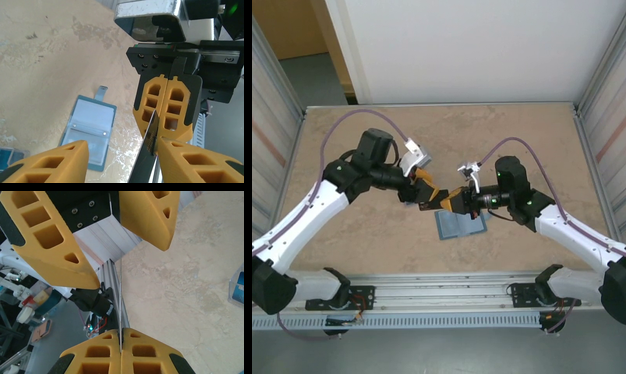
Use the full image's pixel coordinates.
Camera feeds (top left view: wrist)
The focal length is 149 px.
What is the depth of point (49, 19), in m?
0.474
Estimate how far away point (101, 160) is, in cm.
32.3
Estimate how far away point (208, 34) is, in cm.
12.1
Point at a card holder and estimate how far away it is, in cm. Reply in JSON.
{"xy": [89, 131], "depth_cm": 34.1}
